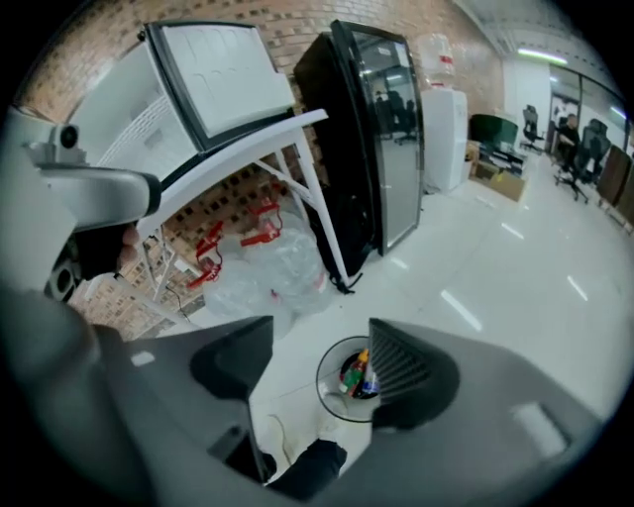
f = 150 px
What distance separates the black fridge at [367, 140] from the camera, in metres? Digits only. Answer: 0.474
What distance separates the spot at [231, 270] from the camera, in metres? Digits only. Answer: 0.499
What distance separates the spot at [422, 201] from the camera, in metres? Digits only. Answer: 1.083
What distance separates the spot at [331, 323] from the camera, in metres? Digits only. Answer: 0.687
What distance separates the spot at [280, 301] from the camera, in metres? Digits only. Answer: 0.663
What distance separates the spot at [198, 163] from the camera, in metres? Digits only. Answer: 0.313
